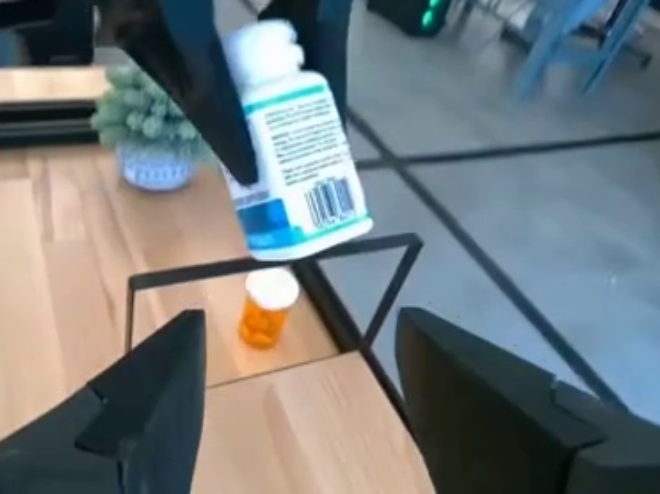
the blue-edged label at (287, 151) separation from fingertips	106 mm
